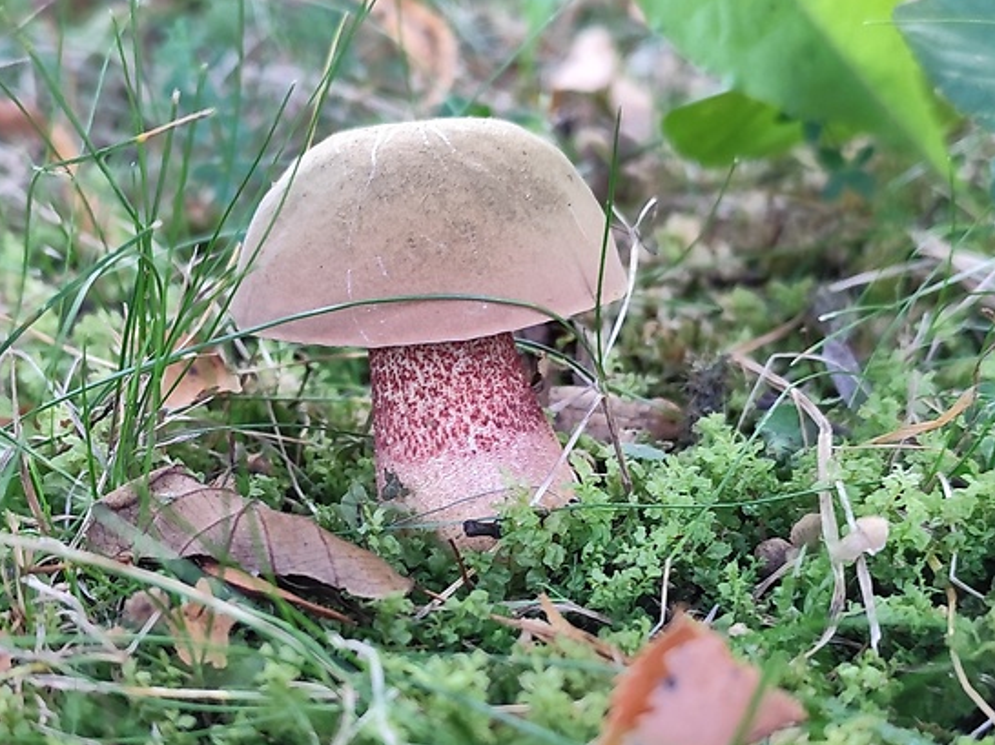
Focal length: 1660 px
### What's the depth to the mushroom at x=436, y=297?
29.2 cm

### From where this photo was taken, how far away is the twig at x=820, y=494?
30.1 cm

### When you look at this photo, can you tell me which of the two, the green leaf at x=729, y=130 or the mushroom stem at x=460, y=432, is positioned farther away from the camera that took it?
the green leaf

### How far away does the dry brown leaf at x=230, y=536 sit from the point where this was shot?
28.8 cm

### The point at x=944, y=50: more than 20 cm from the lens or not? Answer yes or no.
yes

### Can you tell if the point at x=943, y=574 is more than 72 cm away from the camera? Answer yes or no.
no

